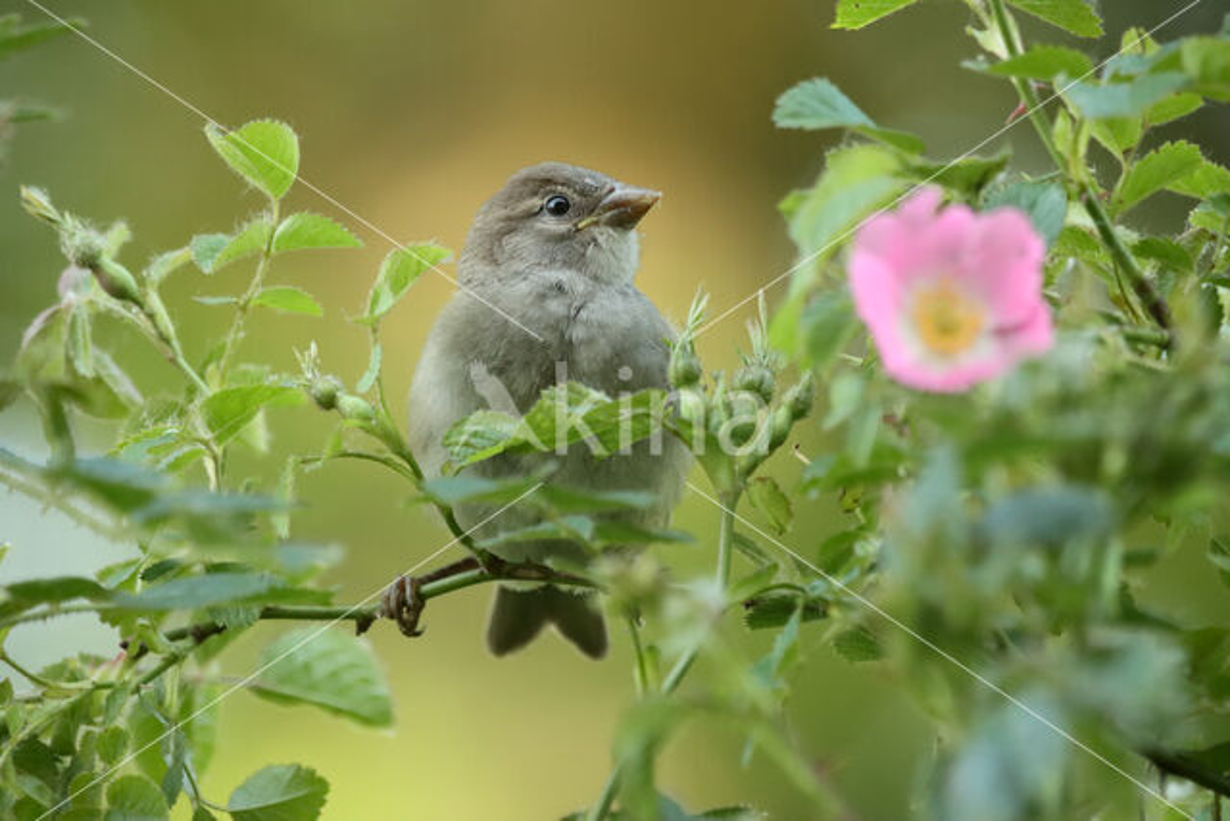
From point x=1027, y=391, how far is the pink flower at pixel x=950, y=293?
Approx. 2 inches.
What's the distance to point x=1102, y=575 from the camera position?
Approx. 15 inches.
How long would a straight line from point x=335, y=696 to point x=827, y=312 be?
Approx. 6 inches.
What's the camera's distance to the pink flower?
Approx. 17 inches.
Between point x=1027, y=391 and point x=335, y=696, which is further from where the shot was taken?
Point x=335, y=696.
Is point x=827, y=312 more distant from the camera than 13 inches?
Yes.
